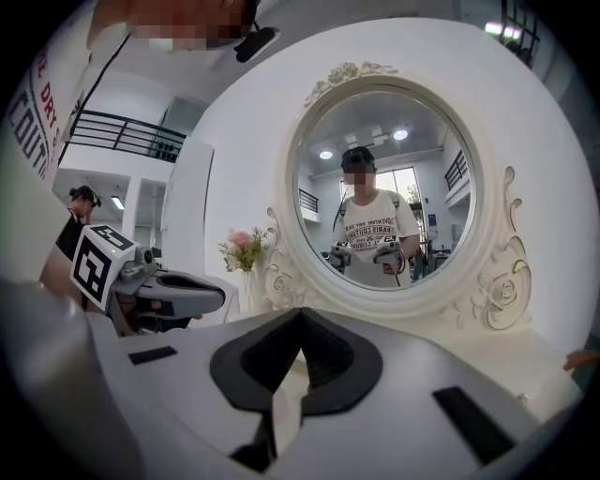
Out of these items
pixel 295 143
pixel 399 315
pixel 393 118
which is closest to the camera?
pixel 399 315

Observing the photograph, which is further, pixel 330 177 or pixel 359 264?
pixel 330 177

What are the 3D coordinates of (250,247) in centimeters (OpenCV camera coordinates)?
(-15.9, 2.9, 43.2)

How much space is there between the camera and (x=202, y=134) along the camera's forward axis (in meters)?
1.44

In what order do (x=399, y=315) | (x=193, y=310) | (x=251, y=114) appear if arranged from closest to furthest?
1. (x=193, y=310)
2. (x=399, y=315)
3. (x=251, y=114)

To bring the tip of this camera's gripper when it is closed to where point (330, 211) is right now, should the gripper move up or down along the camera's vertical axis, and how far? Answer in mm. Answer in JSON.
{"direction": "up", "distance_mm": 126}

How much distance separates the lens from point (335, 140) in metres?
0.37

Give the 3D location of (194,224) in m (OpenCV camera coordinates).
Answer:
(-0.764, -0.101, 0.873)

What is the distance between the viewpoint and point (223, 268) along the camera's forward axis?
2.279 ft

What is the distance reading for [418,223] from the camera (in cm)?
25.3

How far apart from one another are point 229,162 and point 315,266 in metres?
0.79

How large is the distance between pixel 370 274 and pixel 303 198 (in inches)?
10.88

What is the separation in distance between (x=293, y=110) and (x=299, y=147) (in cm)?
17.9

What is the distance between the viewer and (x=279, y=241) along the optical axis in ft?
1.35

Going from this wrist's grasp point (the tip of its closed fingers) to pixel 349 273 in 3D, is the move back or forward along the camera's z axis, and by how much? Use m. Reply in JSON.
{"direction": "forward", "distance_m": 0.219}

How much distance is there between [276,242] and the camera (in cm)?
42.3

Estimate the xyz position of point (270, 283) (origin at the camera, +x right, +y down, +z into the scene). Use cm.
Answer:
(-9.7, 14.1, 42.8)

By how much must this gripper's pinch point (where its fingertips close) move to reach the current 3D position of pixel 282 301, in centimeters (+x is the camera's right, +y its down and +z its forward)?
(-4.7, 13.0, 28.5)

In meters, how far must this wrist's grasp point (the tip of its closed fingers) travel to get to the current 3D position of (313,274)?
0.23

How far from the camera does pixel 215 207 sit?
80.0cm

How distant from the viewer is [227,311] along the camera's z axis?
53.2cm

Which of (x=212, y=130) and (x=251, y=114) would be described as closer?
(x=251, y=114)

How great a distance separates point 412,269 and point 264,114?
819 mm

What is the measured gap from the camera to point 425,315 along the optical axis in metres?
0.20

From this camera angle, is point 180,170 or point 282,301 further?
point 180,170

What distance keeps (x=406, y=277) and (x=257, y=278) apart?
437 mm

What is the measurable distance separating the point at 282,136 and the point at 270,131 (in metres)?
0.10
